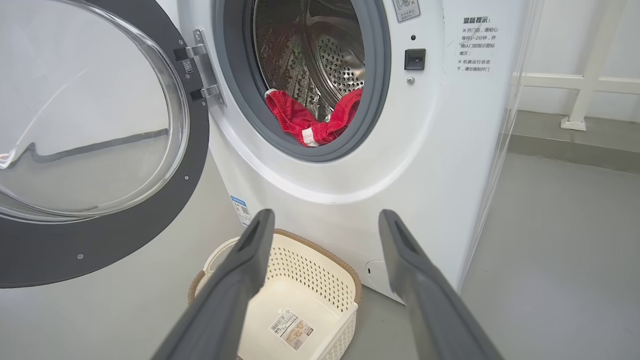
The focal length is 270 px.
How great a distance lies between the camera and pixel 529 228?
65.5 centimetres

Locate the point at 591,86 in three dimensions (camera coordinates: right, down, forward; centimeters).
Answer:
(90.0, -31.1, 85.5)

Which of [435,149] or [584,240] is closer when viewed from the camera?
[435,149]

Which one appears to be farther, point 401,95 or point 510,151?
point 510,151

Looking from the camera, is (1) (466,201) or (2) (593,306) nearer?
(1) (466,201)

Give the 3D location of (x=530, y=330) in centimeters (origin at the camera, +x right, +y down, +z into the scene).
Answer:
(38.2, 27.3, 45.1)

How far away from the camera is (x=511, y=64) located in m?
0.233

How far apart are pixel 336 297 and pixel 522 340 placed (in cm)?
33.9

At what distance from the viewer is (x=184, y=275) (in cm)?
67.6

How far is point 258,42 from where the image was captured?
53.2cm

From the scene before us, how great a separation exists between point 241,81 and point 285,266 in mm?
404

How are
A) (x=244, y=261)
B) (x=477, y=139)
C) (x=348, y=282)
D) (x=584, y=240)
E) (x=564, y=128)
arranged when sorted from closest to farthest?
1. (x=244, y=261)
2. (x=477, y=139)
3. (x=348, y=282)
4. (x=584, y=240)
5. (x=564, y=128)

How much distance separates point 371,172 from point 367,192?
3.4 centimetres

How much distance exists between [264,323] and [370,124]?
0.450 m

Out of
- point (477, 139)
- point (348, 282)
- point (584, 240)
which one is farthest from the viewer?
point (584, 240)

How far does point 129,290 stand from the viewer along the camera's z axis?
653 millimetres

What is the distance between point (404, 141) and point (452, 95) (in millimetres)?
86

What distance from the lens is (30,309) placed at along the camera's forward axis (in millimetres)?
629

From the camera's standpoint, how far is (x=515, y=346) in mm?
433

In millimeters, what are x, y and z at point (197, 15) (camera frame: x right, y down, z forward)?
(-211, -284, 465)

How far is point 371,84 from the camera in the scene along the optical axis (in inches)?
13.13

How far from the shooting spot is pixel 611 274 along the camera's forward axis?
1.684 feet
